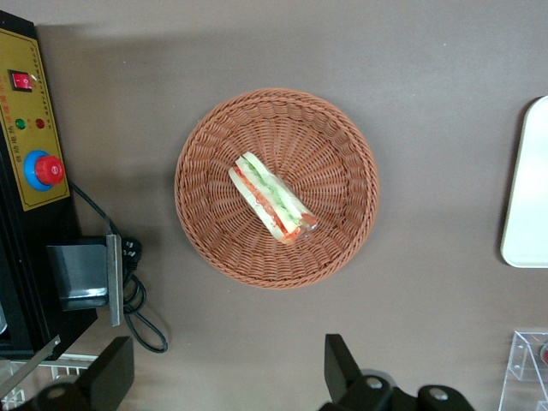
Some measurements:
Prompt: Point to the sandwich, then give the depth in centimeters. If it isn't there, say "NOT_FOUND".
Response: (272,199), 43.4 cm

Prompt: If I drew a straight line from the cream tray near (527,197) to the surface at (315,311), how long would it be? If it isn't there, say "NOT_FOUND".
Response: about 37.8 cm

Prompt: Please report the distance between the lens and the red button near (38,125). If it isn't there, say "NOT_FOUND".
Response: about 47.5 cm

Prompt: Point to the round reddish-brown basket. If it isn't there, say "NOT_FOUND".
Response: (342,154)

